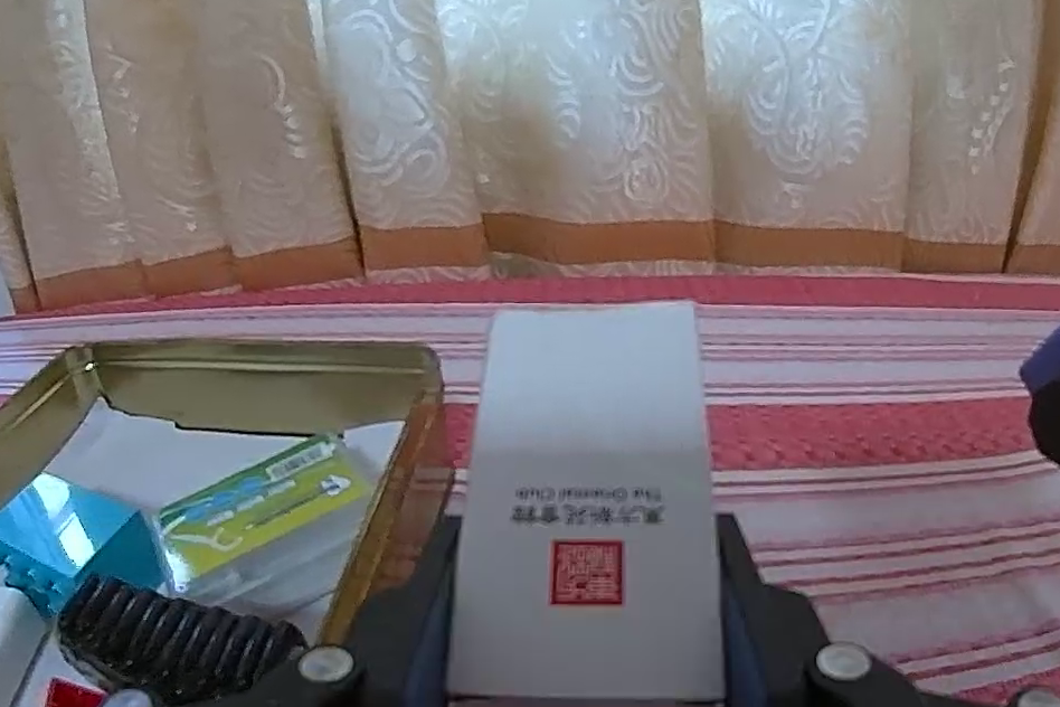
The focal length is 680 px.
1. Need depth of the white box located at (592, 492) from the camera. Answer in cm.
That's 10.7 cm.
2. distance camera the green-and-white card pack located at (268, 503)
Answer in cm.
Its depth is about 19.9 cm.
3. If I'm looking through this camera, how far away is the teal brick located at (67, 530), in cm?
17.5 cm.
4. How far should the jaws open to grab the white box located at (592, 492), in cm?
About 4.0 cm.
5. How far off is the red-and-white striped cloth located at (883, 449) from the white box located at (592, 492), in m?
Estimated: 0.226 m.
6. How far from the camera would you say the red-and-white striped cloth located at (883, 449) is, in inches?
11.3 in.
